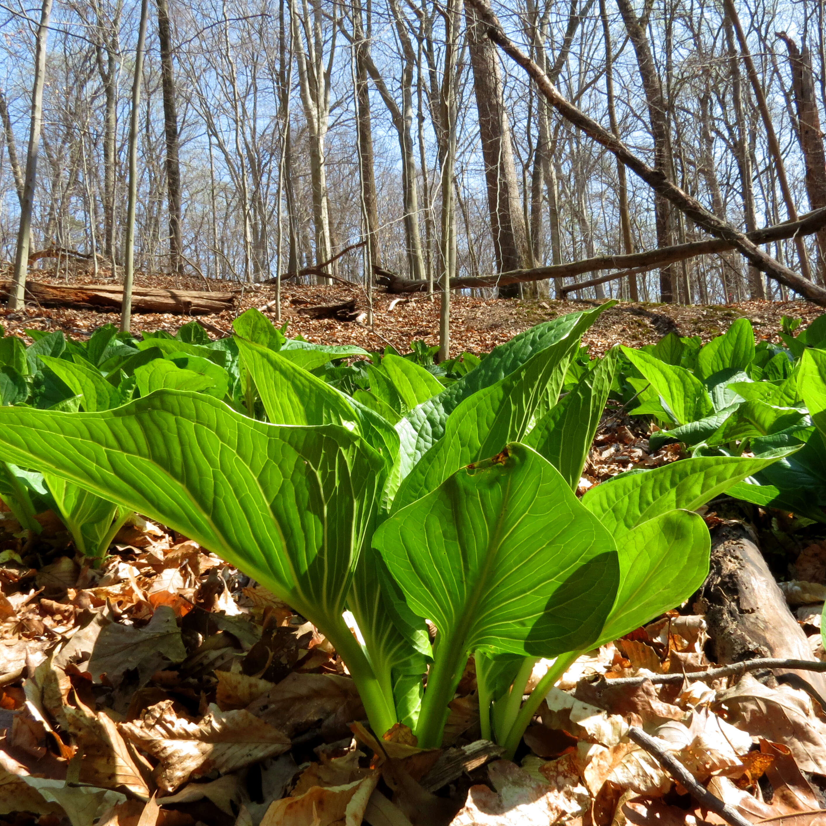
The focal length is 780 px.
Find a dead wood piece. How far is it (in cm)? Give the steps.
Location: (752, 612)
Opposite edges: (714, 530), (822, 707)
Size in the image = sqrt((822 - 714)^2 + (707 - 530)^2) = 207 px
Real size ≈ 22.3 cm
Distance = focal length * real size / size in the image = 780 * 22.3 / 207 = 84.0 cm
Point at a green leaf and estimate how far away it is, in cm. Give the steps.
Location: (498, 568)
Opposite edges: (417, 733), (560, 477)
Size in the image = sqrt((560 - 417)^2 + (733 - 477)^2) = 293 px
Real size ≈ 20.2 cm
Distance = focal length * real size / size in the image = 780 * 20.2 / 293 = 53.8 cm
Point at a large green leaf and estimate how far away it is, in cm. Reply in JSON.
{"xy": [212, 483], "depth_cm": 52.7}
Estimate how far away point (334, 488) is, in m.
0.535
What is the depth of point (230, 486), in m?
0.530
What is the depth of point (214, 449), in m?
0.512
